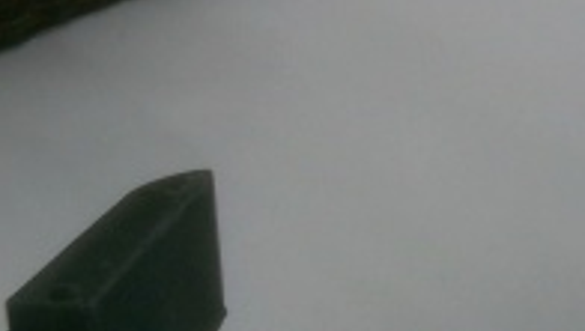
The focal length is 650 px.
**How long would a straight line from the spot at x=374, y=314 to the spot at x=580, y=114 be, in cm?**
Close to 14.1 centimeters.

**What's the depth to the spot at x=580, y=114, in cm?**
I'd estimate 27.9 centimeters.

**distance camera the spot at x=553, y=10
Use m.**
Looks like 0.348 meters.

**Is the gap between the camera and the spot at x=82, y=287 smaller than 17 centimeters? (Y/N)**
Y

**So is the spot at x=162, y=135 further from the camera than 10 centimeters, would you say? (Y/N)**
Y

